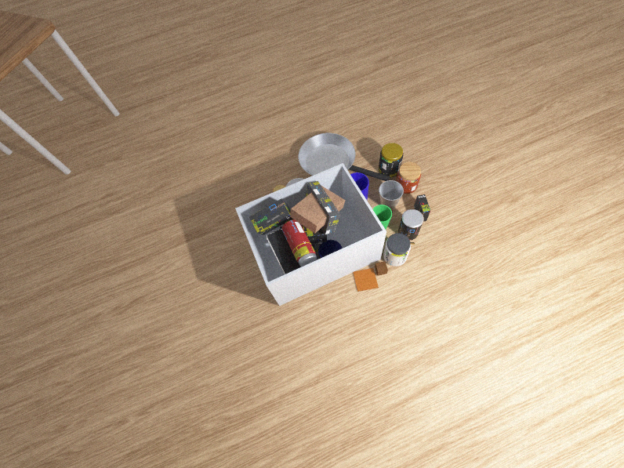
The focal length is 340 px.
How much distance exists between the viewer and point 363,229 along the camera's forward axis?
1.272 m

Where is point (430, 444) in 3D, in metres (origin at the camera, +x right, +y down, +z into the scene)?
(0.340, 0.601, 0.982)

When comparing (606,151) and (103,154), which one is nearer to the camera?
(606,151)

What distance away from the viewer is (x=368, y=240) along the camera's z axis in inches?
41.64

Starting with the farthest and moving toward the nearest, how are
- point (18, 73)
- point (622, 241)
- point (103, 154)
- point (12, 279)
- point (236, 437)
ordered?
point (18, 73) > point (103, 154) > point (12, 279) > point (622, 241) > point (236, 437)

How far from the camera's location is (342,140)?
148.7 cm

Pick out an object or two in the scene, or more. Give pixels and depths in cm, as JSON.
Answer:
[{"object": "box", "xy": [422, 206], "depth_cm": 124.8}, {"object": "jar", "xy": [408, 176], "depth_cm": 128.6}, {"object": "phone", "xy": [282, 252], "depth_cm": 113.2}, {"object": "can", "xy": [411, 223], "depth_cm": 118.5}]

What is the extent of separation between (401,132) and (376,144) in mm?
128

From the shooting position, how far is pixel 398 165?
134.9cm

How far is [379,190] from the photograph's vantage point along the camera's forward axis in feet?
4.225

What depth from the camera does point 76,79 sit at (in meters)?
1.902

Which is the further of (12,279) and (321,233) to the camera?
(12,279)

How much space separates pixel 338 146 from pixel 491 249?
741 mm

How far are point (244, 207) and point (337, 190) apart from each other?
0.366 meters

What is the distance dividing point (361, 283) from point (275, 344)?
36.1cm

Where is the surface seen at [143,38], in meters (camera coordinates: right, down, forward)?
(-0.986, -1.152, 2.023)

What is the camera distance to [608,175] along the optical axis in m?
1.324

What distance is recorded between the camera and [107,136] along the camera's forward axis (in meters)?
1.677
